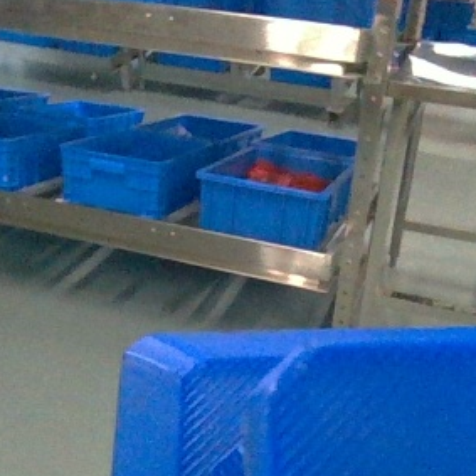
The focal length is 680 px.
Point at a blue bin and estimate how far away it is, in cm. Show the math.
Pixel: (261, 211)
Endpoints: (201, 179), (343, 207)
Apparent span = sqrt((343 - 201)^2 + (207 - 179)^2) = 145 px
True span ≈ 39.5 cm
Depth = focal length * true span / apparent span = 680 * 39.5 / 145 = 185.2 cm
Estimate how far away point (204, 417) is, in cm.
7.2
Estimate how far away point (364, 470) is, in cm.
6.1
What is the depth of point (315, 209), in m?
1.76
